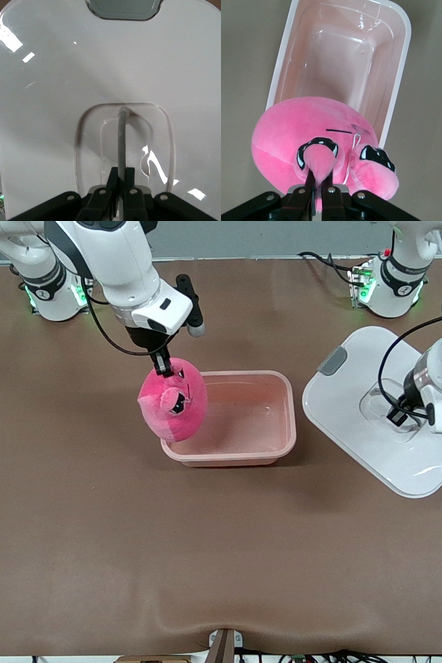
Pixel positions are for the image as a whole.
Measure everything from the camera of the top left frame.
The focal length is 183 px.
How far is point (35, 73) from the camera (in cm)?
17.5
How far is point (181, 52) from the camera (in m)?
0.19
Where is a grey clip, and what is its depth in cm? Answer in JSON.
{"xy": [122, 8], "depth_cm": 17.2}
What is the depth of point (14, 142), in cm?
17.7
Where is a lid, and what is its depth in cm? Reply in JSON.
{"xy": [113, 70], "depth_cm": 18.5}
